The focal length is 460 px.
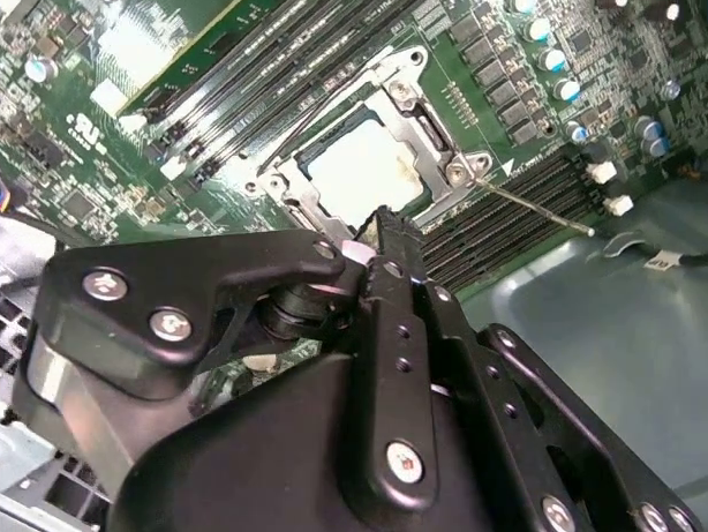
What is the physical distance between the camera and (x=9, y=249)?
0.815ft

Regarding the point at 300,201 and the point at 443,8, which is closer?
the point at 443,8

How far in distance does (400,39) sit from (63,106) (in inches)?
5.84

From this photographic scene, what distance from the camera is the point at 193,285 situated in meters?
0.08

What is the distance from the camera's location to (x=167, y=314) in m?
0.07

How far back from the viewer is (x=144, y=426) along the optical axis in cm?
6.4

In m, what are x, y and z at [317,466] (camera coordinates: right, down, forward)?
(-0.005, 0.028, 0.064)

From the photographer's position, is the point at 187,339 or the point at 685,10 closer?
the point at 187,339

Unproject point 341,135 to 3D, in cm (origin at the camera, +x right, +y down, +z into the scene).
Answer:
(-0.5, -5.7, 20.0)

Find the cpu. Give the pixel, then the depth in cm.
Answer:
(420,114), 20.0 cm

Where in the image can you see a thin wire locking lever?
(532, 204)

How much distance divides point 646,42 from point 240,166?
182 millimetres

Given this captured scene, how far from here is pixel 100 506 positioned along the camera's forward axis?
0.784ft

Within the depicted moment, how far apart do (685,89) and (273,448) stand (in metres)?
0.23

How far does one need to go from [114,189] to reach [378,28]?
0.14 meters

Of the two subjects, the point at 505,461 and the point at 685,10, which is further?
the point at 685,10

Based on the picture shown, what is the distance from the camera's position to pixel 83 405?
2.59 inches

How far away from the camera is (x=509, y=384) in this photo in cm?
9.2

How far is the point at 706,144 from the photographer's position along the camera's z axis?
208mm
